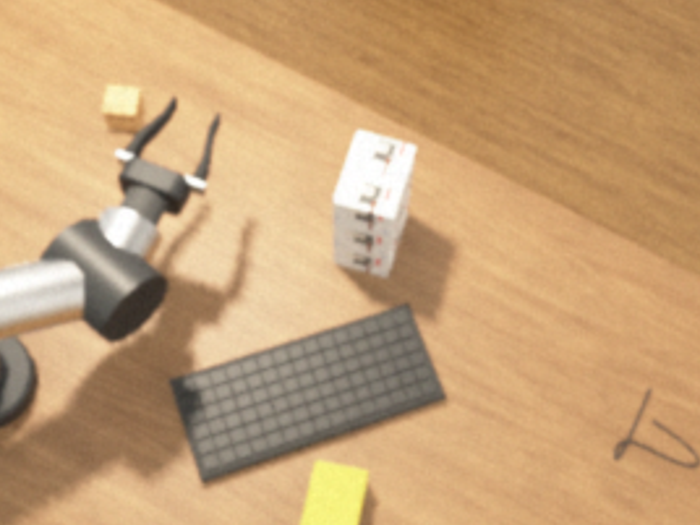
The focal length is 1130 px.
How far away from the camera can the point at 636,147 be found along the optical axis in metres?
2.436

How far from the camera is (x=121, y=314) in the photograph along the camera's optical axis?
119.0cm

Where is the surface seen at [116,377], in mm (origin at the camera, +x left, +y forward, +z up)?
(273, 1364, -137)

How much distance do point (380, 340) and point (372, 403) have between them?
0.080 metres

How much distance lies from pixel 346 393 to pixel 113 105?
0.476 metres

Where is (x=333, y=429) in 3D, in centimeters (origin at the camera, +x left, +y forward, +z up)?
(1.9, 132.3, -19.6)

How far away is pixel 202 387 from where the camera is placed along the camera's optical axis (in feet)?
4.400

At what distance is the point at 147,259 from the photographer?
1230mm

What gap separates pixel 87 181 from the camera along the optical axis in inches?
58.12

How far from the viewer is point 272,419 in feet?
4.348

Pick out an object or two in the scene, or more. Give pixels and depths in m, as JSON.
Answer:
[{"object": "box", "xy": [372, 202], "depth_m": 1.286}, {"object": "keyboard", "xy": [304, 393], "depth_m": 1.339}, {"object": "sponge", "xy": [333, 510], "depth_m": 1.255}]

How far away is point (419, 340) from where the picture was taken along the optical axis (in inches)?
54.04

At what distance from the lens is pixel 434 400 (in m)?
1.343
